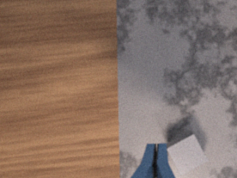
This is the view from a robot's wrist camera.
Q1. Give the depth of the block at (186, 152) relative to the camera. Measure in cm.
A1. 21.7 centimeters

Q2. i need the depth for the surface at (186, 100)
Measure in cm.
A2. 25.2 centimeters

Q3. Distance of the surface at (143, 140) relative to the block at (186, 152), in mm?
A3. 60 millimeters

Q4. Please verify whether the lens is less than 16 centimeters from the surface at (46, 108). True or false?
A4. false

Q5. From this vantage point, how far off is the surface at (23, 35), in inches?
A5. 11.9 inches

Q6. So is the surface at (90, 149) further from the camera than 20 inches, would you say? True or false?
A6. false

